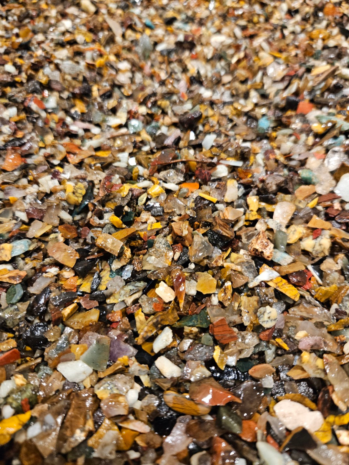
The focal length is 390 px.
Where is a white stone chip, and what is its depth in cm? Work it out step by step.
Pixel: (298, 416)
Endpoints: (273, 407), (321, 424)
Size in the image = sqrt((321 - 273)**2 + (424 - 407)**2) = 51 px
Actual size ~ 1.2 cm
Distance from the camera = focal length * actual size / size in the image = 390 * 1.2 / 51 = 9.2 cm
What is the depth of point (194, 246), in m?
0.11
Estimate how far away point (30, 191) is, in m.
0.13
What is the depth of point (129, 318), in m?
0.11
